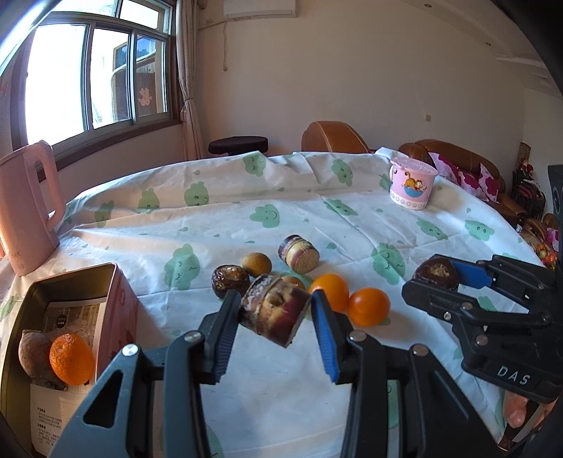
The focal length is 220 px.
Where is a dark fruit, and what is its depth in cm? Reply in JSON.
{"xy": [229, 280], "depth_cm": 18.6}
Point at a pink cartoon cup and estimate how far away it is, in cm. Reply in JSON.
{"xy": [411, 186], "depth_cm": 33.2}
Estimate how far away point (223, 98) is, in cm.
199.1
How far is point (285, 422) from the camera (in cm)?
10.2
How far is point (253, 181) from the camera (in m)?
0.369
